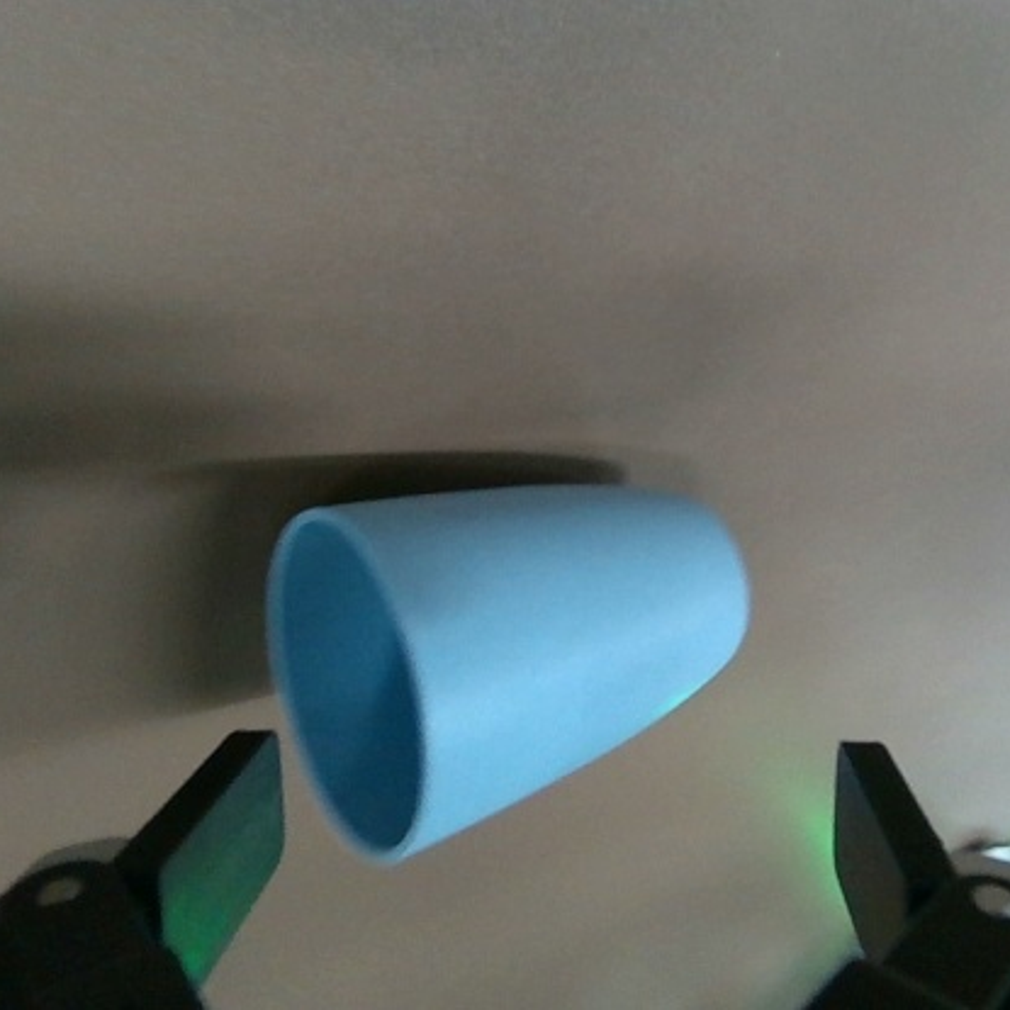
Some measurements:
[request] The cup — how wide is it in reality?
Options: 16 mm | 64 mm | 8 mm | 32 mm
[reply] 64 mm
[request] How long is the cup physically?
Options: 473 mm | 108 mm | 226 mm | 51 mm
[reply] 108 mm
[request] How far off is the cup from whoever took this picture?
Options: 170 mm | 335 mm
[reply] 170 mm
